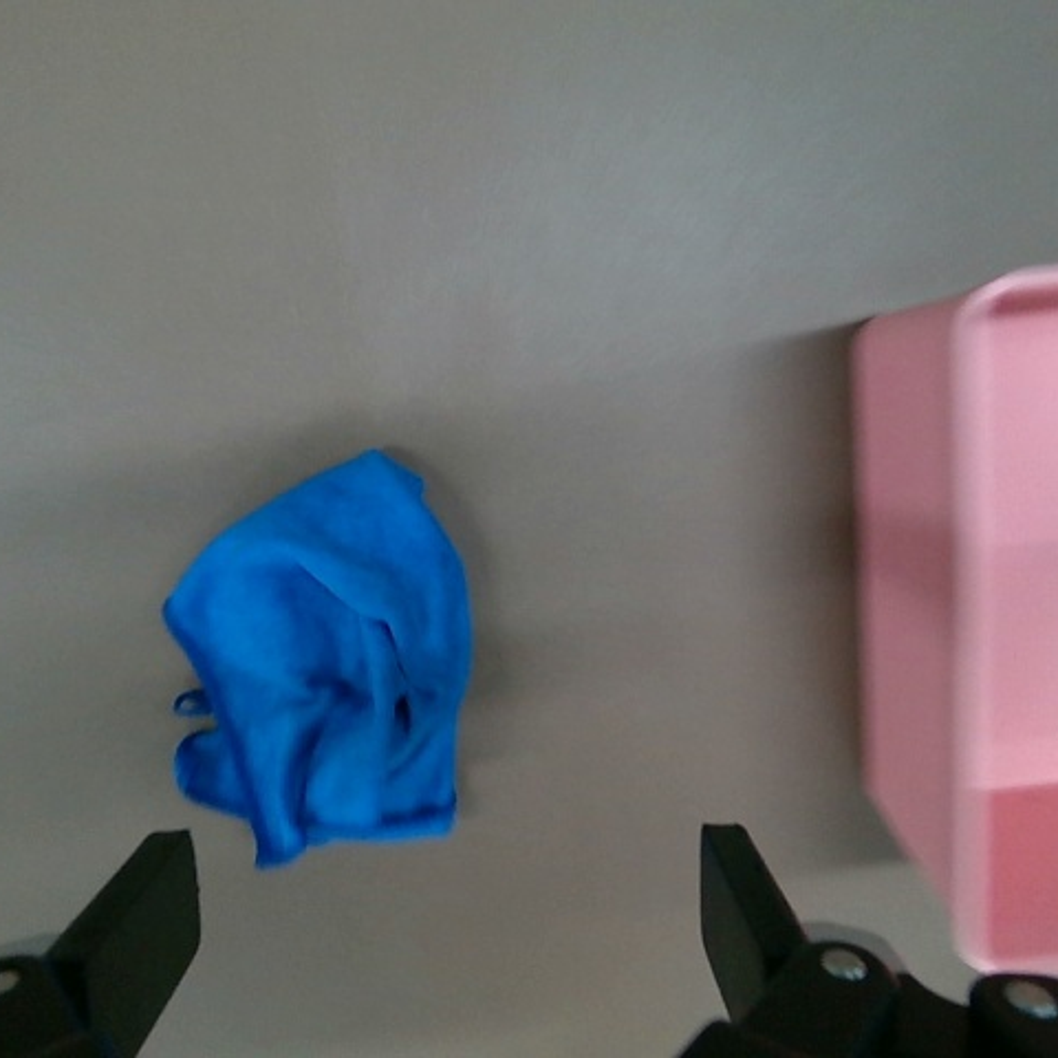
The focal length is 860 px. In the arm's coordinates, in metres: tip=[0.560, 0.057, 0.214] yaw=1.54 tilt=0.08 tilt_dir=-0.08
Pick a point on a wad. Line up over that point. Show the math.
Wad: pixel (325, 671)
Where the gripper would land: (477, 579)
Error right in the picture: about -0.058 m
Error up in the picture: about -0.027 m
Picture right, in the arm's axes = (cos(yaw), sin(yaw)) = (cos(1.54), sin(1.54)) = (0.031, 1.000)
Picture up, in the arm's axes = (-sin(yaw), cos(yaw)) = (-1.000, 0.031)
Move = error right * picture right + error up * picture up = -0.058 * (0.031, 1.000) + (-0.027) * (-1.000, 0.031) = (0.025, -0.059) m
New position = tip + move = (0.560, 0.057) + (0.025, -0.059) = (0.585, -0.002) m
Length of the move = sqrt(0.025^2 + (-0.059)^2) = 0.064 m
Already lined up (within 0.02 m)? 0.064 >= 0.02, so no
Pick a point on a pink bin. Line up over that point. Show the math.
Pink bin: pixel (1052, 662)
Where the gripper would land: (477, 579)
Error right in the picture: about 0.252 m
Error up in the picture: about -0.041 m
Picture right, in the arm's axes = (cos(yaw), sin(yaw)) = (cos(1.54), sin(1.54)) = (0.031, 1.000)
Picture up, in the arm's axes = (-sin(yaw), cos(yaw)) = (-1.000, 0.031)
Move = error right * picture right + error up * picture up = 0.252 * (0.031, 1.000) + (-0.041) * (-1.000, 0.031) = (0.049, 0.251) m
New position = tip + move = (0.560, 0.057) + (0.049, 0.251) = (0.609, 0.308) m
Length of the move = sqrt(0.049^2 + 0.251^2) = 0.256 m
Already lined up (within 0.02 m)? 0.256 >= 0.02, so no
